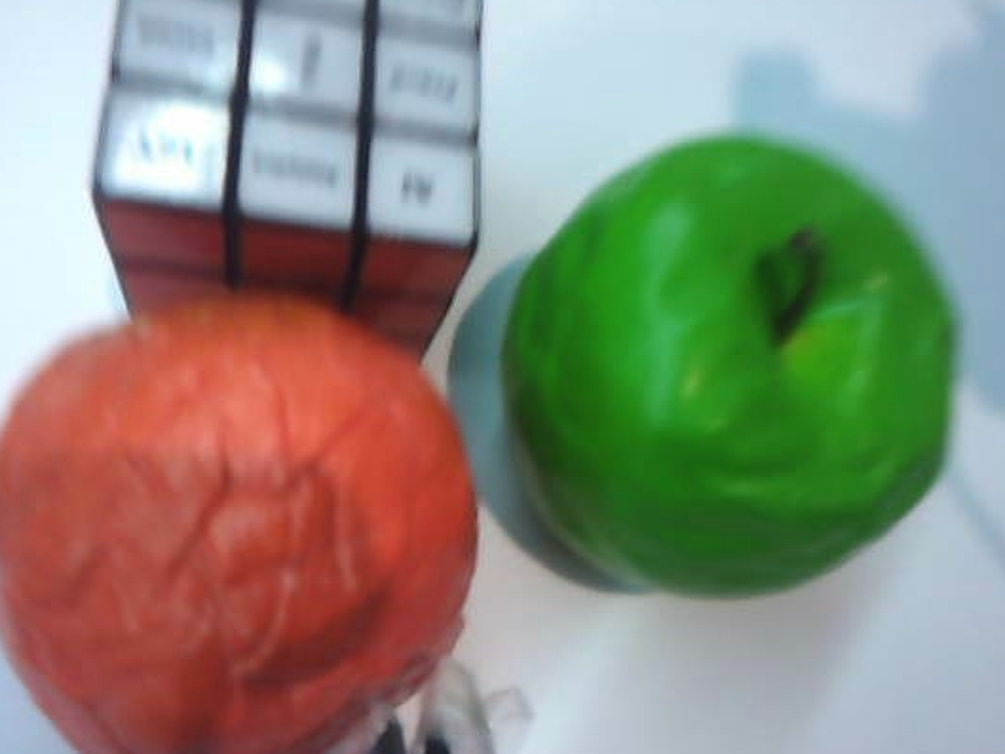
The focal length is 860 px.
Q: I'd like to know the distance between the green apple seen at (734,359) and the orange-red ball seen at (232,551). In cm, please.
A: Around 7.6 cm
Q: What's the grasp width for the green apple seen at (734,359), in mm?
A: Around 75 mm
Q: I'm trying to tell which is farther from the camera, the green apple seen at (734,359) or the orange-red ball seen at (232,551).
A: The green apple
